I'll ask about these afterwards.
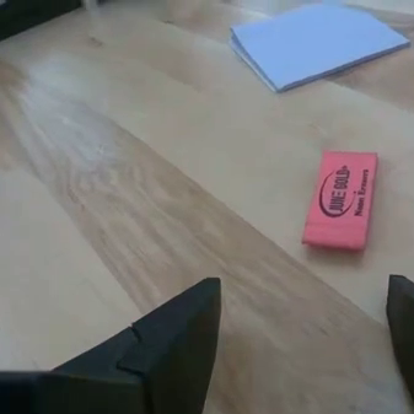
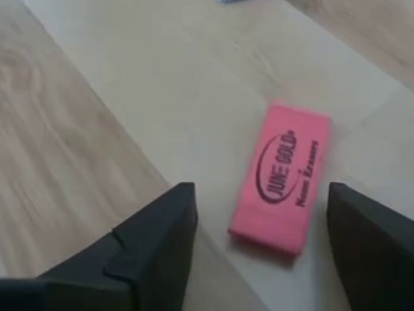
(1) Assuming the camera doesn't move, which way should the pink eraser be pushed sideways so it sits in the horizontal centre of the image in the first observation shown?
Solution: left
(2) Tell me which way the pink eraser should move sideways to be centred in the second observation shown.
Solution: left
